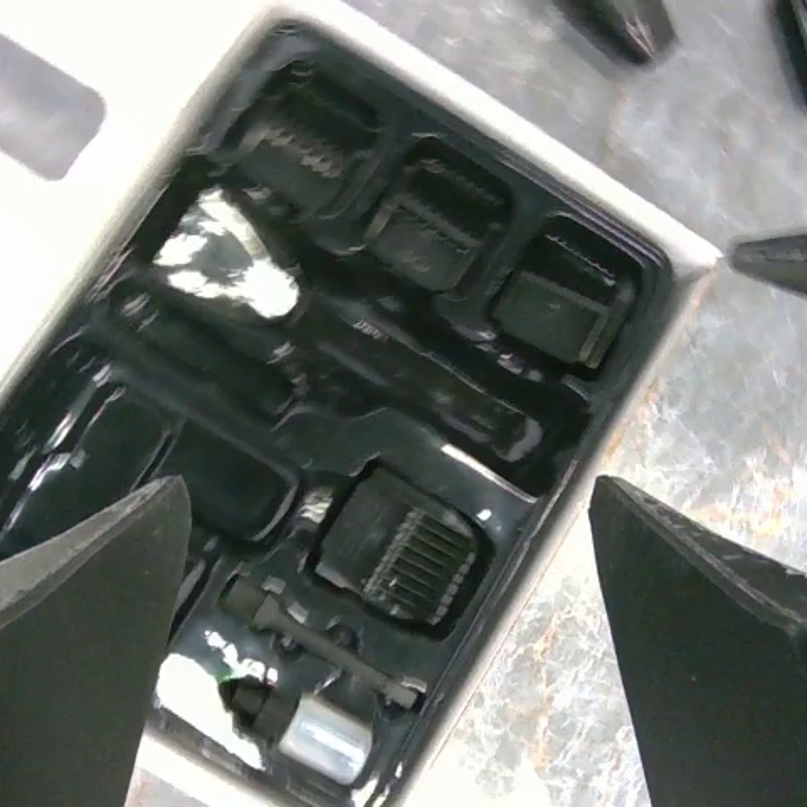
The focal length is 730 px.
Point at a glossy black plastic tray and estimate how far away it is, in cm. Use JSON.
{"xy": [468, 337], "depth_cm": 28.8}
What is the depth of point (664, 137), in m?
0.357
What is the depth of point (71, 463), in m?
0.270
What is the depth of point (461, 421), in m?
0.289
